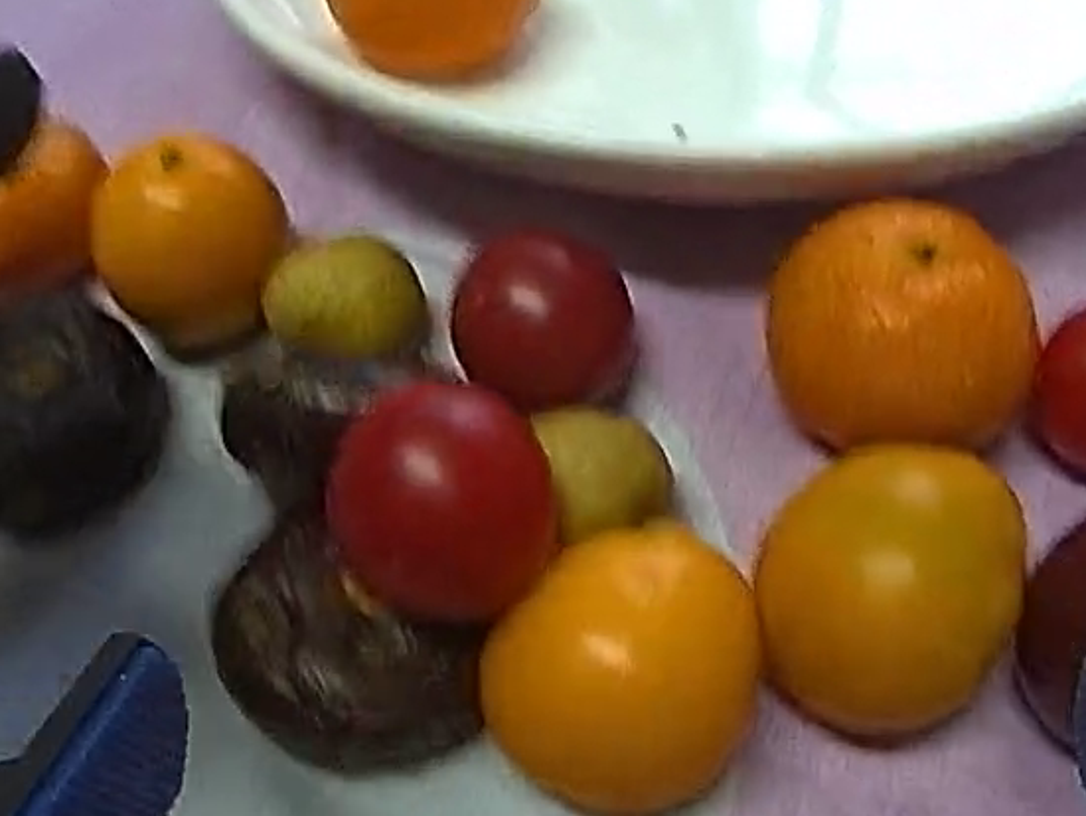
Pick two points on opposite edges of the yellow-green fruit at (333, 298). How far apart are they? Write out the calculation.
True size ~ 2.9 cm
Edge pixels: (263, 298), (425, 298)
Size in the image = 425 - 263 = 162 px
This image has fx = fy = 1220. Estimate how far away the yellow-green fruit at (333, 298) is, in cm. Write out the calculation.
Distance = focal length * true size / size in the image = 1220 * 2.9 / 162 = 21.8 cm
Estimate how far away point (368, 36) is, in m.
0.24
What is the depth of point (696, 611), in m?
0.15
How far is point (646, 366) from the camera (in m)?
0.21
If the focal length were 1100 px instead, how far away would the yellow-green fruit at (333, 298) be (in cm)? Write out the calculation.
Distance = focal length * true size / size in the image = 1100 * 2.9 / 162 = 19.7 cm
